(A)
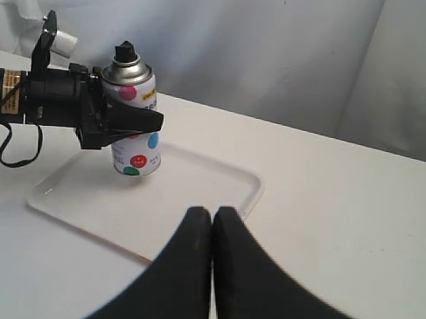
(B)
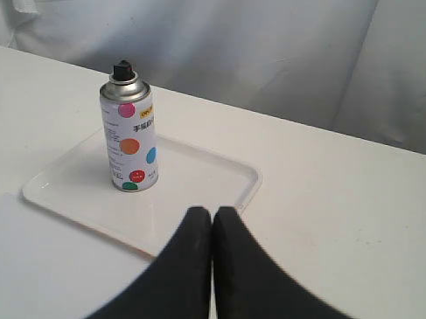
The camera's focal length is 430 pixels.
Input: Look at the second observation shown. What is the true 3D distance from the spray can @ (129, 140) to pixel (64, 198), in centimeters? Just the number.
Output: 12.0
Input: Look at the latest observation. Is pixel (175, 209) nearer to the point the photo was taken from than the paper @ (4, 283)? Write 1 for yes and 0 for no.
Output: 0
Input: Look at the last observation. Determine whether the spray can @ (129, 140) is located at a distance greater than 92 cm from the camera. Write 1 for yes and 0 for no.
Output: 0
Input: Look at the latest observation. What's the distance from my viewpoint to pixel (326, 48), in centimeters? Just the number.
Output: 80.0
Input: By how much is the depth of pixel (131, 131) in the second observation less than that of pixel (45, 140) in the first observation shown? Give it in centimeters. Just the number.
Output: 16.5
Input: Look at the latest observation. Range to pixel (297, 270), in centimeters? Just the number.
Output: 46.3
